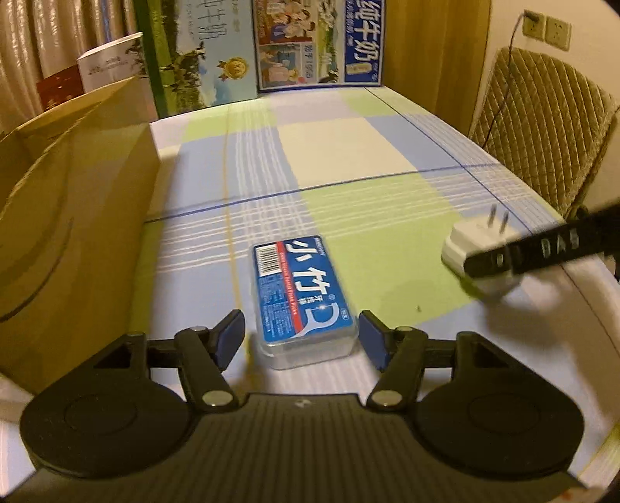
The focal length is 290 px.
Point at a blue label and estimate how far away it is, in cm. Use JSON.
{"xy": [302, 301], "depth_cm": 15.3}
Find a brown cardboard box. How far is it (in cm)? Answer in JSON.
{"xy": [78, 170], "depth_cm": 13.6}
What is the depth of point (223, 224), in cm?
26.1
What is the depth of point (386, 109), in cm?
47.3
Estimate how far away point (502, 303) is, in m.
0.186
